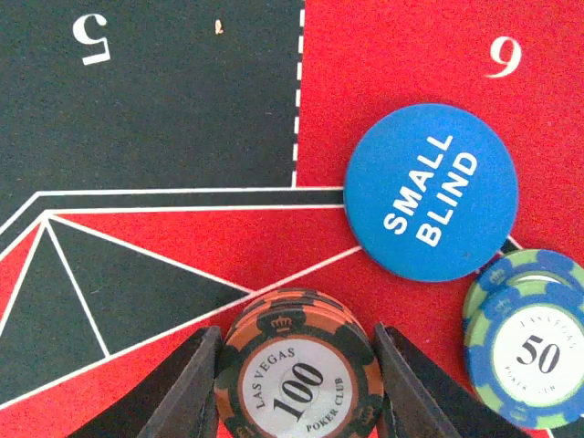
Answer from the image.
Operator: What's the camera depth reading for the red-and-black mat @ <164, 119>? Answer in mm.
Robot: 97 millimetres
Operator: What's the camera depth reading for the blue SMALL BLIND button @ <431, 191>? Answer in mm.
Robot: 97 millimetres
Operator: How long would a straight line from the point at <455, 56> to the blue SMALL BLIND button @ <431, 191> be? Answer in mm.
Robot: 41 millimetres
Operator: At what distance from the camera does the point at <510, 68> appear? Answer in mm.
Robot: 102 millimetres
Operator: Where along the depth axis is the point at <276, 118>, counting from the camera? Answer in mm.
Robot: 99 millimetres
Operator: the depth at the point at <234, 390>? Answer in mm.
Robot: 83 millimetres
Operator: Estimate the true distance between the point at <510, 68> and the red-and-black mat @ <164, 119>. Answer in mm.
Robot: 100 millimetres
